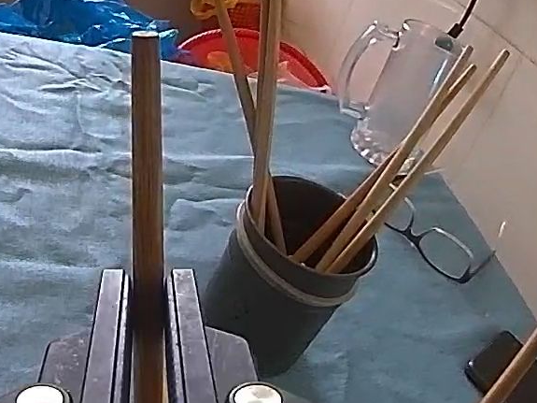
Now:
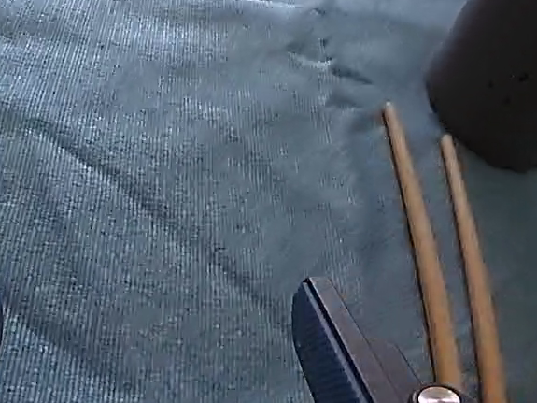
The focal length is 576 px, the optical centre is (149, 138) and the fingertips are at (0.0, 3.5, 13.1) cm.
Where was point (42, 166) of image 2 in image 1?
out of view
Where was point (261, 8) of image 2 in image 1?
[69, 276]
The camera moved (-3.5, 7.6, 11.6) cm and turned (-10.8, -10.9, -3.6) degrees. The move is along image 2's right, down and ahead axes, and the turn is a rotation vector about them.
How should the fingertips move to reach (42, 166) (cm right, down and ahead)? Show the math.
Match in image 1: out of view, so can't triangulate
Estimated depth ≈ 17.0 cm
Right of the camera = (x − centre x) × depth ÷ focal length = (42 − 149) × 17.0 ÷ 576 = -3.2 cm
Down from the camera = (y − centre y) × depth ÷ focal length = (166 − 138) × 17.0 ÷ 576 = 0.8 cm
Offset = (right, down, depth) − fingertips = (-3.2, 0.8, 17.0) − (0.0, 3.5, 13.1) = (-3.2, -2.7, 3.9) cm
Would closing now pinch that exact spot? no
